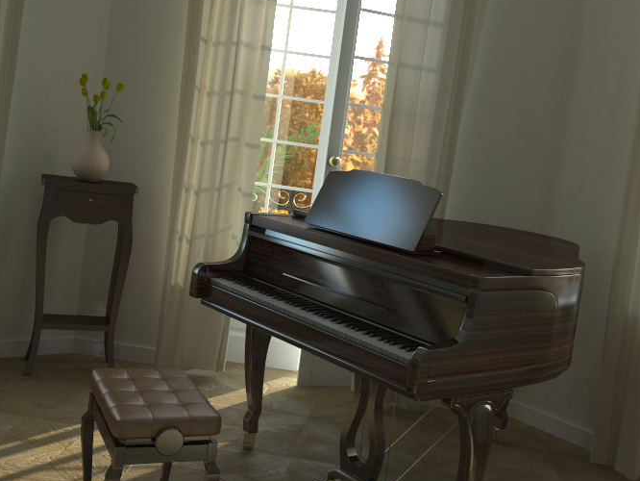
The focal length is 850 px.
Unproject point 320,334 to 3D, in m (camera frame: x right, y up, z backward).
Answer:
(0.00, -0.36, -3.29)

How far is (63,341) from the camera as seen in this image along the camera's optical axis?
5.47 metres

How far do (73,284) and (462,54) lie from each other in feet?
9.12

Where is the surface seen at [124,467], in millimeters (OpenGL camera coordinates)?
(-859, -996, -3889)

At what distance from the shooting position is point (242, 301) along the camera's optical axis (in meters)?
3.72

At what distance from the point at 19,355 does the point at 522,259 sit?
10.9 feet

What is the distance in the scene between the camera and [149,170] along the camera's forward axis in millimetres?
5349

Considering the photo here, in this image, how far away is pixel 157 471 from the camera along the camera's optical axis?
3876 millimetres

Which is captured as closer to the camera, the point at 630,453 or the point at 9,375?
the point at 630,453

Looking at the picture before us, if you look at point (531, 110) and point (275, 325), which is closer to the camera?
point (275, 325)

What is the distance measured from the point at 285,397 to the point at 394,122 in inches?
68.5

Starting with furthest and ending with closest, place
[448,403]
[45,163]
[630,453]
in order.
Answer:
[45,163] > [630,453] > [448,403]

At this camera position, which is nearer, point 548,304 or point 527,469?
point 548,304

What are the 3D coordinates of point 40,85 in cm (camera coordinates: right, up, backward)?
(-164, 92, -510)

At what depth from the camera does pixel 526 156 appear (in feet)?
16.6

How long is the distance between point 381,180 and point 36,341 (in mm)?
2471

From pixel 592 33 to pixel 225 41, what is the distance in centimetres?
215

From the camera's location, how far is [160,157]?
5.33 meters

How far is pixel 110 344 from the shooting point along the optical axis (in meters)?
5.12

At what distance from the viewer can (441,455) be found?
14.6 ft

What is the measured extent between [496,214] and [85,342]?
8.82 ft

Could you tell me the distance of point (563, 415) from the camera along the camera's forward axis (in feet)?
16.3

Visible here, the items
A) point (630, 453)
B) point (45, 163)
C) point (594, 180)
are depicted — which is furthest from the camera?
point (45, 163)
